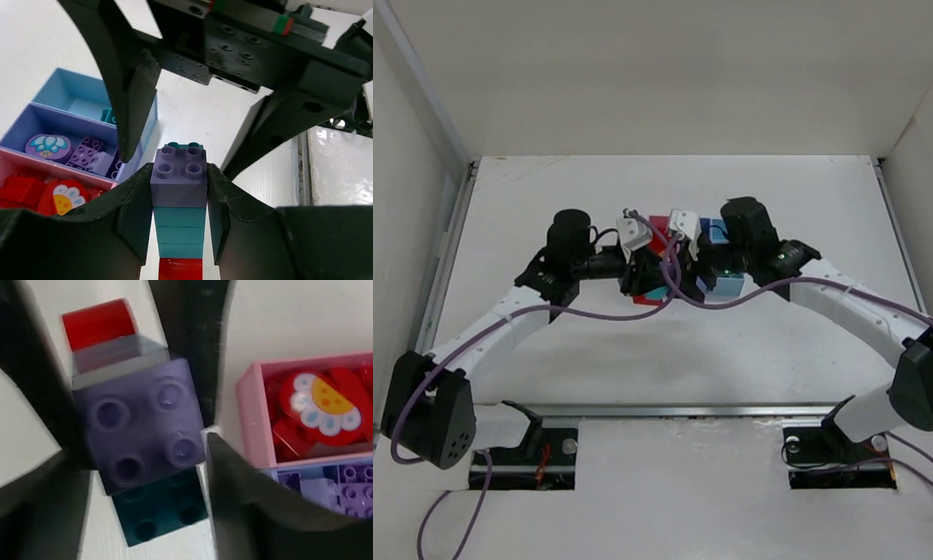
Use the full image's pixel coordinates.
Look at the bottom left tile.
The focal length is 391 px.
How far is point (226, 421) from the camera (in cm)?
33.6
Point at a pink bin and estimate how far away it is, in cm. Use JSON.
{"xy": [254, 410], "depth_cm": 28.5}
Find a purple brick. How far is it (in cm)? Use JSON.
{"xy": [136, 425], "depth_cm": 10.4}
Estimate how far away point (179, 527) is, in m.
0.133
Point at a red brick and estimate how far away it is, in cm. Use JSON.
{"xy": [96, 324], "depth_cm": 18.1}
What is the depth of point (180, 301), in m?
0.096
